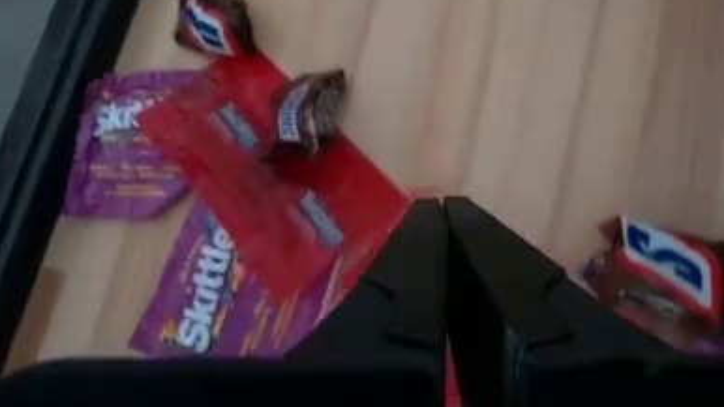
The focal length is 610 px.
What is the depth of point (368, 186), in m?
0.247
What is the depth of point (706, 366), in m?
0.035
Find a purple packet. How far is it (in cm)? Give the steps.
Position in the image: (124, 184)
Endpoints: (123, 218), (135, 74)
Size in pixels = sqrt((135 - 123)^2 + (218 - 74)^2) = 144 px
Real size ≈ 6.8 cm
Distance = focal length * real size / size in pixels = 610 * 6.8 / 144 = 28.8 cm
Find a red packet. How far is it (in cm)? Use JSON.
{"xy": [304, 209], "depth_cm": 24.7}
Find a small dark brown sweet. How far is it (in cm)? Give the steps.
Position in the image: (212, 30)
Endpoints: (178, 16), (249, 22)
Size in pixels = sqrt((249 - 178)^2 + (22 - 16)^2) = 71 px
Real size ≈ 3.4 cm
Distance = focal length * real size / size in pixels = 610 * 3.4 / 71 = 29.2 cm
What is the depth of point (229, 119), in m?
0.266
